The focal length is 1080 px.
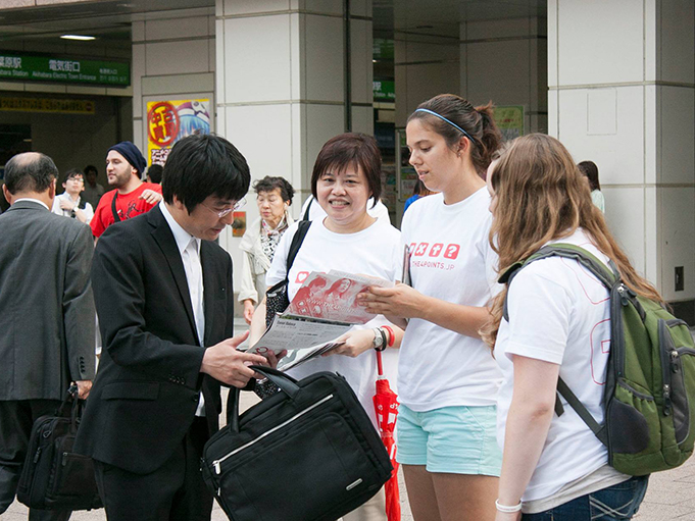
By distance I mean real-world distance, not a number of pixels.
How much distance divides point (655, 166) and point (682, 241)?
106cm

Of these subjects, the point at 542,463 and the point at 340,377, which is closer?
the point at 542,463

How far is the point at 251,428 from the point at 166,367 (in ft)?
1.01

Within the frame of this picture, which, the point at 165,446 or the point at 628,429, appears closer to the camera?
the point at 628,429

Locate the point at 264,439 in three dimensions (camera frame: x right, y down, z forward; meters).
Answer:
(-0.24, 0.52, 3.13)

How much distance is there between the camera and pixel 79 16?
17.0 metres

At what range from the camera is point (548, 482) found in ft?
8.99

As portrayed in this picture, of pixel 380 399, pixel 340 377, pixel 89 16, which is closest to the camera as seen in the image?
pixel 340 377

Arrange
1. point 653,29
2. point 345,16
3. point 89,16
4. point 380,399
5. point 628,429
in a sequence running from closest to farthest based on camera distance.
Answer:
point 628,429, point 380,399, point 653,29, point 345,16, point 89,16

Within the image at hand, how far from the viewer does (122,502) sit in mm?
3281

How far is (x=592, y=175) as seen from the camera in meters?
11.3

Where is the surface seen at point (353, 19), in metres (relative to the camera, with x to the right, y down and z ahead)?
(0.08, -3.21, 14.37)

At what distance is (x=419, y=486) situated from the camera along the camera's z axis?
374 centimetres

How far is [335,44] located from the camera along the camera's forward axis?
1417cm

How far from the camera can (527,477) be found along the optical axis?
271cm

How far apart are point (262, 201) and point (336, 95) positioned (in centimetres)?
540

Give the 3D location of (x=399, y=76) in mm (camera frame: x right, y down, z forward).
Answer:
(990, -3496, 20551)

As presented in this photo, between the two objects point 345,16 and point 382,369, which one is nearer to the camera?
point 382,369

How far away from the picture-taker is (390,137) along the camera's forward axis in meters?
22.7

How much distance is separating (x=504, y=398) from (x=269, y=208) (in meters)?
6.38

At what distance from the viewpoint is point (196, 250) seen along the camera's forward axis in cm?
348

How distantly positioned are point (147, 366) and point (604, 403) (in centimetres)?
132

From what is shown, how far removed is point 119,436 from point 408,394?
1.03 metres
